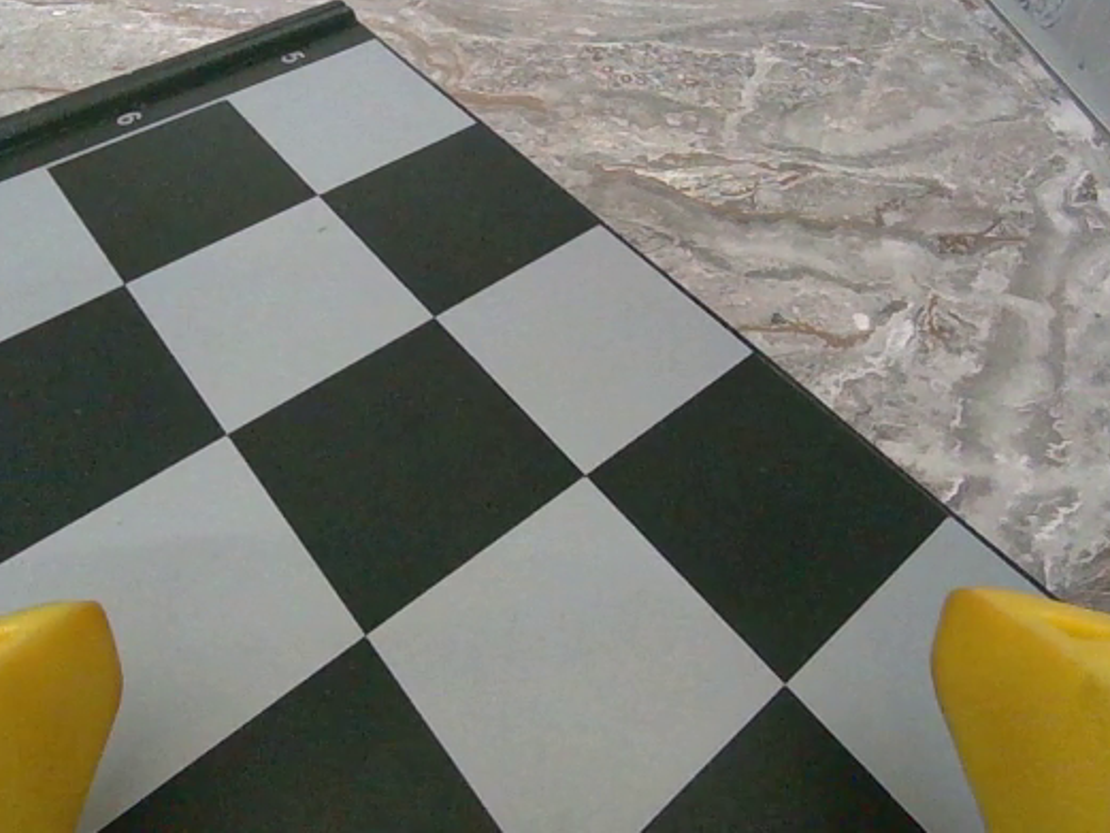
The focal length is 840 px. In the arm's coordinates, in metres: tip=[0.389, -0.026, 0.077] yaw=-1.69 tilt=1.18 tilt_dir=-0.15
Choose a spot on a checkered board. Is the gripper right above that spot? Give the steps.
Checkered board: at (229, 348)
Where the gripper would land: (517, 732)
Offset right in the picture ≈ -0.054 m
Offset up in the picture ≈ 0.068 m
Picture right, in the arm's axes = (cos(yaw), sin(yaw)) = (cos(-1.69), sin(-1.69)) = (-0.119, -0.993)
Picture up, in the arm's axes = (-sin(yaw), cos(yaw)) = (0.993, -0.119)
Move = offset right × picture right + offset up × picture up = -0.054 × (-0.119, -0.993) + 0.068 × (0.993, -0.119) = (0.074, 0.046) m
New position = tip + move = (0.389, -0.026) + (0.074, 0.046) = (0.463, 0.020) m
Distance to move = √(0.074² + 0.046²) = 0.087 m
Lined up (within 0.02 m)? 0.087 ≥ 0.02, so no
